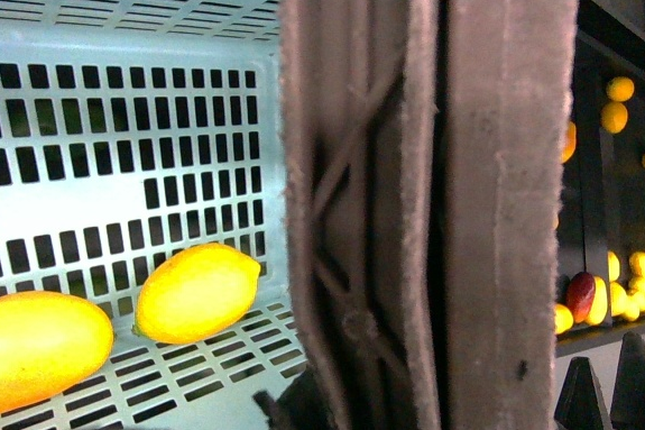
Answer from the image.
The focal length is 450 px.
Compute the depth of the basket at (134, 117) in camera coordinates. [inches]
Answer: 11.5 inches
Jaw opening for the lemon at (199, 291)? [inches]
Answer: 3.0 inches
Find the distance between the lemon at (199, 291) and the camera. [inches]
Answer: 11.4 inches
